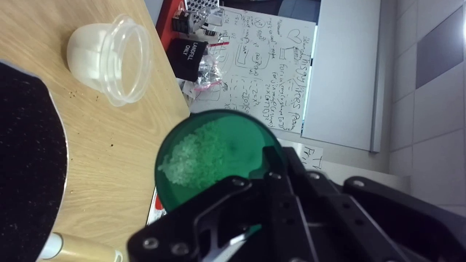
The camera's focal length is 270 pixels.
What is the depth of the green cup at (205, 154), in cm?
17.0
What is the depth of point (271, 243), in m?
0.080
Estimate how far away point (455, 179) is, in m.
2.816
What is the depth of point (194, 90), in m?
1.478
